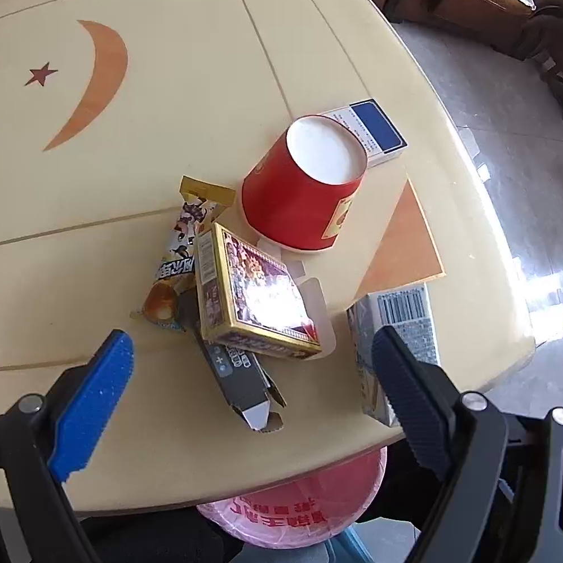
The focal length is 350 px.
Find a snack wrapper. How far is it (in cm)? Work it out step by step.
Location: (203, 199)
Edge pixels: (165, 327), (209, 184)
Size in pixels = √((209 − 165)² + (327 − 184)²) = 150 px
Actual size ≈ 10.3 cm
Depth = focal length × actual size / size in pixels = 350 × 10.3 / 150 = 24.0 cm
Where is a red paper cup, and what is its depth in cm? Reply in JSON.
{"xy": [297, 196], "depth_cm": 20.2}
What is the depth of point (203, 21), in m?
0.341
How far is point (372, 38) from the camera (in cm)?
38.3
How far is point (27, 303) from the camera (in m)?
0.217
